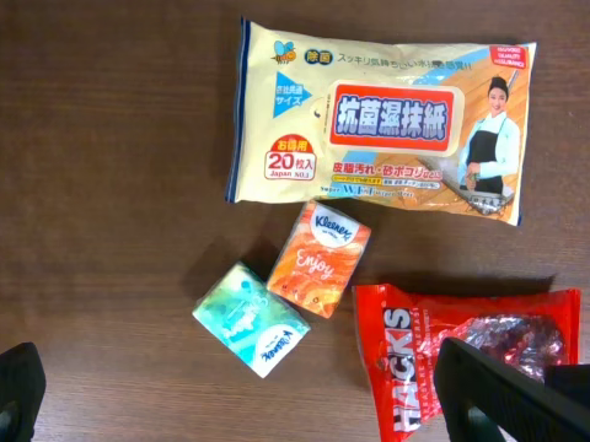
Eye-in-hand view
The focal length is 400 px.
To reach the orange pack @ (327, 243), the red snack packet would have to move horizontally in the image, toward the left.
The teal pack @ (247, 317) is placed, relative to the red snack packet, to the left in this shot.
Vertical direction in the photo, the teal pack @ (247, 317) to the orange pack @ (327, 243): up.
